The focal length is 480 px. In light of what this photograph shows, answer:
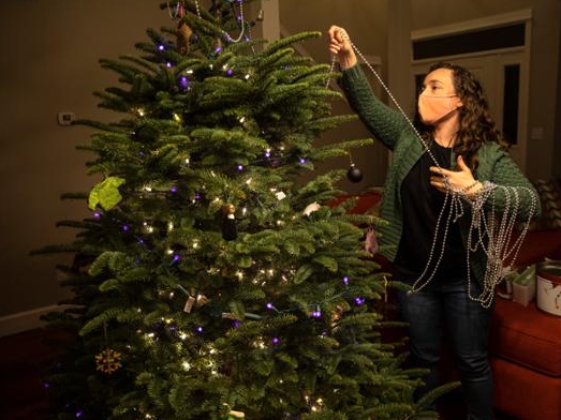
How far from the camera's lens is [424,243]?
1.58 m

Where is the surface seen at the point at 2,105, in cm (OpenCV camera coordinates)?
(-171, -65, 297)

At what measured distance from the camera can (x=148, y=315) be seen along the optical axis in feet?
3.54

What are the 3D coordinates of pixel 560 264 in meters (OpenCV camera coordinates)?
(1.31, 0.25, 2.21)

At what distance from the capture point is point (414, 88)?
21.2 feet

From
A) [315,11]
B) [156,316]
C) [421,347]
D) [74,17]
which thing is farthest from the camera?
[315,11]

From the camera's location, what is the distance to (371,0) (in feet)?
18.1

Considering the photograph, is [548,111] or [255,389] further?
[548,111]

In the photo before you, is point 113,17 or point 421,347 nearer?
point 421,347

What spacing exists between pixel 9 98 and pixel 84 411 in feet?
7.80

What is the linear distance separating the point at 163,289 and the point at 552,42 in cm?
530

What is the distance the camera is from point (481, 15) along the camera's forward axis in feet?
18.3

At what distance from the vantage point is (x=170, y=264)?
3.72 ft

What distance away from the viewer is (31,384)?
265 cm

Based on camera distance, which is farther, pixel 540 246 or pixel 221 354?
pixel 540 246

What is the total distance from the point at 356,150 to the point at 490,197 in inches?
185

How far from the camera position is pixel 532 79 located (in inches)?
206

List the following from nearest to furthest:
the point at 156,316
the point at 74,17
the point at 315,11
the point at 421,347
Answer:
the point at 156,316, the point at 421,347, the point at 74,17, the point at 315,11

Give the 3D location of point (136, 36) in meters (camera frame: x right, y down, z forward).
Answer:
(-1.00, -1.20, 3.33)

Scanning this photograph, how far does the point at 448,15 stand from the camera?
232 inches

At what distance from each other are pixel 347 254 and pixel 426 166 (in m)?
0.52

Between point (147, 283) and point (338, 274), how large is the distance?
0.49 m

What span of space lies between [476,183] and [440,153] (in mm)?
248
